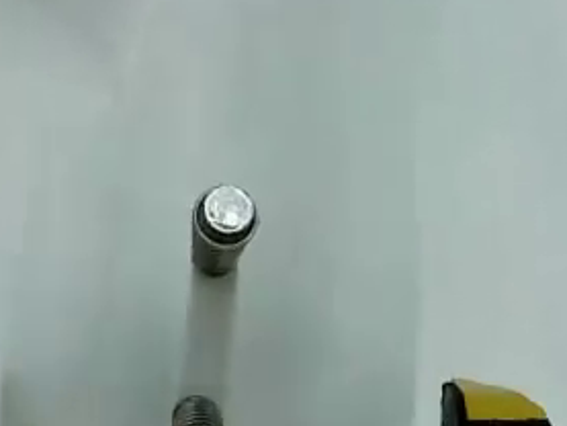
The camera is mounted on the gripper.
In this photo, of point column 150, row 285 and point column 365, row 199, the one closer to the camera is point column 150, row 285.
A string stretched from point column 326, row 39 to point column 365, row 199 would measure 7.8cm.
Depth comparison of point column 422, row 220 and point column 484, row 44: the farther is point column 484, row 44.
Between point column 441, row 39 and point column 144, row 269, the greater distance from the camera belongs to point column 441, row 39.
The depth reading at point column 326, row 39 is 19.1cm.
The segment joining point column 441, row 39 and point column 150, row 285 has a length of 18.7cm.
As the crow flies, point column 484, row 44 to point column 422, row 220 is 12.0cm.
